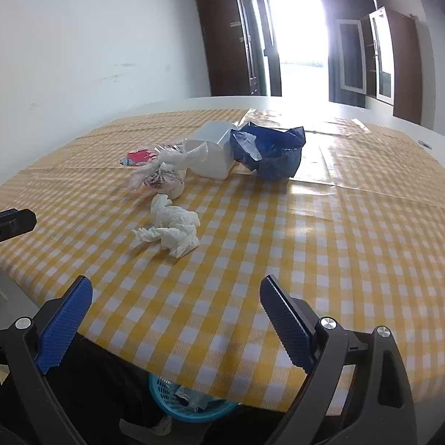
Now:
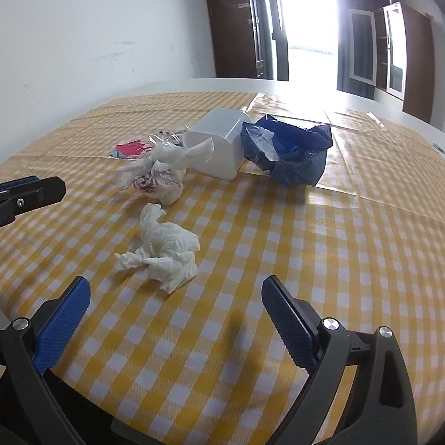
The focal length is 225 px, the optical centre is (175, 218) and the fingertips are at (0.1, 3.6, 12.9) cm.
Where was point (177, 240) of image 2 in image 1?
[182, 216]
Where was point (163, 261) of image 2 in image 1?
[172, 230]
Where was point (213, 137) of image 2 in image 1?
[207, 142]
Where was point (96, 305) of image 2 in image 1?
[115, 274]
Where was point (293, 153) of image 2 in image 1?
[271, 151]
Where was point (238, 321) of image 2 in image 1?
[233, 276]
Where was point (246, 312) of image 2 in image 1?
[240, 270]
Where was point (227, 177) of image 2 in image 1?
[220, 177]
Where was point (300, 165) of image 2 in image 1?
[278, 160]
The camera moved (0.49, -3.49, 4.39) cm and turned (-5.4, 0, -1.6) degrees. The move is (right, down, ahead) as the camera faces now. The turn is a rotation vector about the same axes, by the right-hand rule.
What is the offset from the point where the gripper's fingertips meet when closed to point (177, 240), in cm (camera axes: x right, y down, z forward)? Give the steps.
Same point in image 1: (182, 216)
Lens distortion: small
Without the rotation = (182, 216) rotated by (5.4, 0, 1.6) degrees = (182, 195)
Parallax in y = 195 - 240 = -45 px
Pixels from centre = 195 - 218 = -23 px
Depth = (focal length · move down - pixels from centre · move ahead) / parallax = (225 · (-3.49) - (-23) · 4.39) / (-45) = (-785.25 - (-100.97)) / (-45) = -684.28 / (-45) = 15.2 cm
Right of the camera = (x - centre x) · depth / focal length = (177 - 175) · 15.2 / 225 = 0.1 cm
Down from the camera = (y - centre y) · depth / focal length = (240 - 218) · 15.2 / 225 = 1.5 cm
From the fingertips = (right, down, depth) - fingertips = (0.1, 1.5, 15.2) - (0.1, 3.6, 12.9) = (0.0, -2.1, 2.3) cm
Between the fingers? no
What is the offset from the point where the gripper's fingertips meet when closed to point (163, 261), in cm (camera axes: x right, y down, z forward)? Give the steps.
Same point in image 1: (172, 230)
Lens distortion: small
Without the rotation = (172, 230) rotated by (5.4, 0, 1.6) degrees = (172, 209)
Parallax in y = 209 - 261 = -52 px
Pixels from centre = 209 - 218 = -9 px
Depth = (focal length · move down - pixels from centre · move ahead) / parallax = (225 · (-3.49) - (-9) · 4.39) / (-52) = (-785.25 - (-39.51)) / (-52) = -745.74 / (-52) = 14.3 cm
Right of the camera = (x - centre x) · depth / focal length = (163 - 175) · 14.3 / 225 = -0.8 cm
Down from the camera = (y - centre y) · depth / focal length = (261 - 218) · 14.3 / 225 = 2.7 cm
From the fingertips = (right, down, depth) - fingertips = (-0.8, 2.7, 14.3) - (0.1, 3.6, 12.9) = (-0.9, -0.9, 1.4) cm
Between the fingers? no
